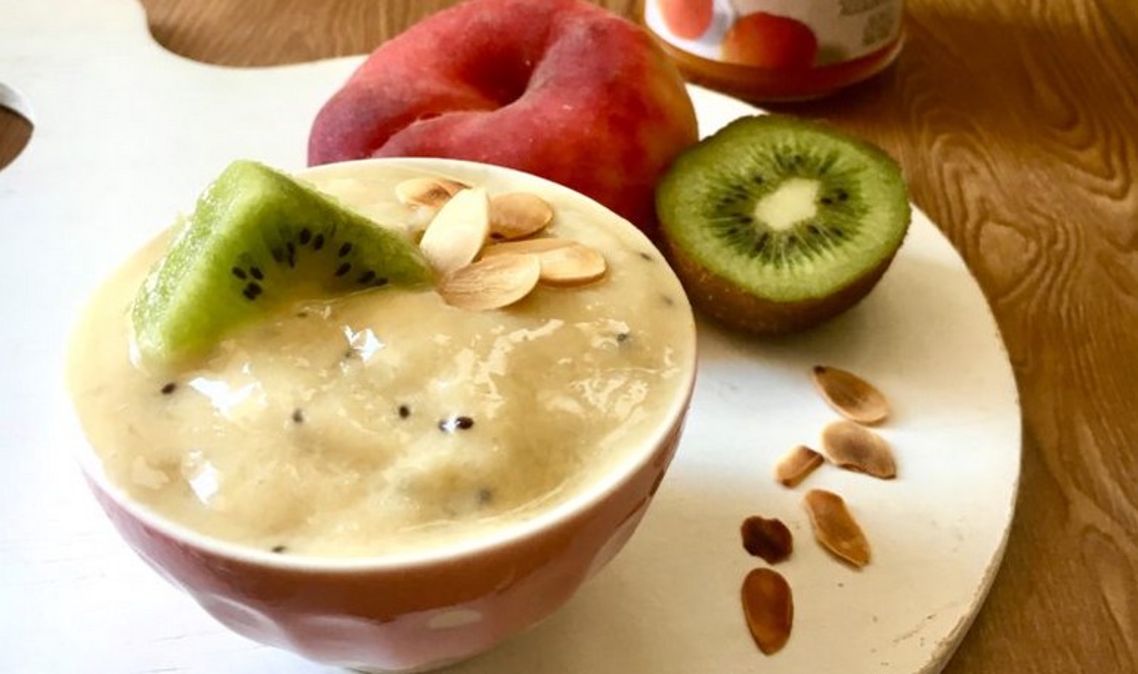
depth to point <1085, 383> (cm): 42.9
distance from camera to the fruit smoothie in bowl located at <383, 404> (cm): 31.5
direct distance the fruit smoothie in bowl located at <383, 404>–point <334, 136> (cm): 15.8
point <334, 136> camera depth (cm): 45.8
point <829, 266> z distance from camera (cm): 42.9
